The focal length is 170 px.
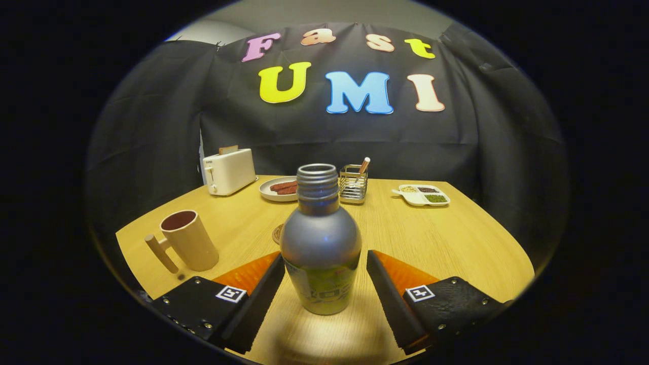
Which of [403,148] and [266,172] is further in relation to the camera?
[266,172]

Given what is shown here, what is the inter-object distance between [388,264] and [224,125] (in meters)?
1.176

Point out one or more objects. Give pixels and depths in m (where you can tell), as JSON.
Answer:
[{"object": "stick-like utensil", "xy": [365, 165], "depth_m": 0.397}, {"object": "side handle", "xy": [161, 254]}, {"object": "greenish label", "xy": [323, 285], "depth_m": 0.108}, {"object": "small round brown coaster", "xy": [277, 233]}, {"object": "round light wooden table", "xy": [446, 238], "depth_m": 0.252}]

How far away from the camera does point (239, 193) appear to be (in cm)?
54.8

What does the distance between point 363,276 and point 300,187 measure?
18.7 cm

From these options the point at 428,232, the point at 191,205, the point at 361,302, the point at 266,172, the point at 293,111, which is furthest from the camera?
the point at 266,172

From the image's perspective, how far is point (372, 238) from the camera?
291 millimetres

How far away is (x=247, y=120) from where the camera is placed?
823 mm

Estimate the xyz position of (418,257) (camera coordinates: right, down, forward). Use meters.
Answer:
(0.146, 0.128, 0.221)

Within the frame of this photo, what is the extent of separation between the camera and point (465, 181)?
0.655m

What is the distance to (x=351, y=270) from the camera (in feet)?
0.375

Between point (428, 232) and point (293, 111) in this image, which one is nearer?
point (428, 232)

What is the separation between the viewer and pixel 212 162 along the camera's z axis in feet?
1.635

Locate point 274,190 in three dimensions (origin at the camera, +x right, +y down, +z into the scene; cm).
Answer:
(-18.0, 0.7, 53.9)

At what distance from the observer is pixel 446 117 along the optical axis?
583mm

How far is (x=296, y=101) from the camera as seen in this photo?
73.3cm

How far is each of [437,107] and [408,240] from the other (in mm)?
746

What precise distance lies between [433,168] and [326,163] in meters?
0.534
